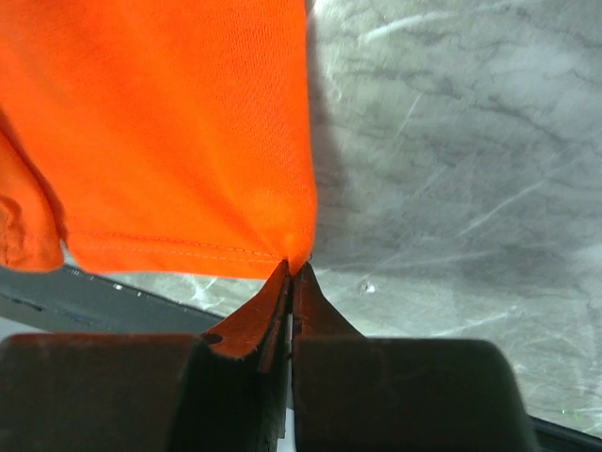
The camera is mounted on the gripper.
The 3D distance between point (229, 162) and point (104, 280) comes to 0.144 meters.
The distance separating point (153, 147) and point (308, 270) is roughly 0.067 meters.
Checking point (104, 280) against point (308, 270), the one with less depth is point (308, 270).
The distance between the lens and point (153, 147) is 0.121 meters.
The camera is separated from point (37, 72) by 0.108 meters.
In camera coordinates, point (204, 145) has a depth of 0.116 meters.
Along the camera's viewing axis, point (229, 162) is 0.117 meters out.
